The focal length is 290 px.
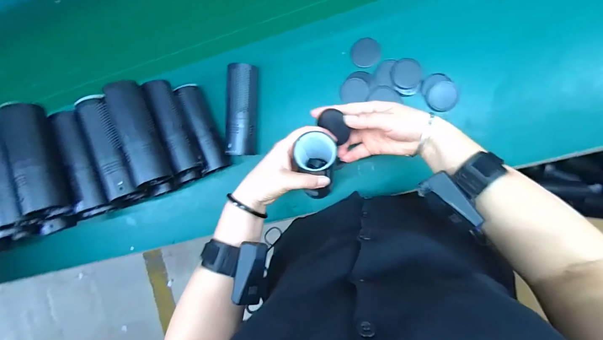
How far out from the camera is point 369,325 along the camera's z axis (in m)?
0.175

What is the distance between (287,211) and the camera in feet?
1.792

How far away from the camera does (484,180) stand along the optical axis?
310 mm

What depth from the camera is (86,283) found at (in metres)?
1.527

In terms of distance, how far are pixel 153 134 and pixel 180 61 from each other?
0.750ft

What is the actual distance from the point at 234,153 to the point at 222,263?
225 mm

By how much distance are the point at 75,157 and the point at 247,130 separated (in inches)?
11.02

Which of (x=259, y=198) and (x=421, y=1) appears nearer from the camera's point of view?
(x=259, y=198)

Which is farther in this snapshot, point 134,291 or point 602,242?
point 134,291

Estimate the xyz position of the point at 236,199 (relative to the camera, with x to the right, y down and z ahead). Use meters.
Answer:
(-0.083, 0.038, 0.366)

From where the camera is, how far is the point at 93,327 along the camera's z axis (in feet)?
5.294

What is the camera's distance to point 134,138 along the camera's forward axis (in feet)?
1.453

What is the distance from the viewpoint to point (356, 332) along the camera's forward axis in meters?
0.172

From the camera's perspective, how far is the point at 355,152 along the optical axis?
0.388m

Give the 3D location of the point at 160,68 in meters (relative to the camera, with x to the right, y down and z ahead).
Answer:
(-0.296, -0.213, 0.599)

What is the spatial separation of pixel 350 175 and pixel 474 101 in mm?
248

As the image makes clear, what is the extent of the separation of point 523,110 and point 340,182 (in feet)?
1.115

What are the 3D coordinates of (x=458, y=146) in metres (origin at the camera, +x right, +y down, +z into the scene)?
(0.187, -0.028, 0.339)

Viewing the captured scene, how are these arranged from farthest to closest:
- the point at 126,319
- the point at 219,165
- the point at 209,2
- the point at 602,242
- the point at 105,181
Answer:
the point at 126,319
the point at 209,2
the point at 219,165
the point at 105,181
the point at 602,242

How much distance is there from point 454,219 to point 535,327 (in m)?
0.159

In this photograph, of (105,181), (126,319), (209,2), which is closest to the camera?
(105,181)

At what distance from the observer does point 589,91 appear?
1.554 feet
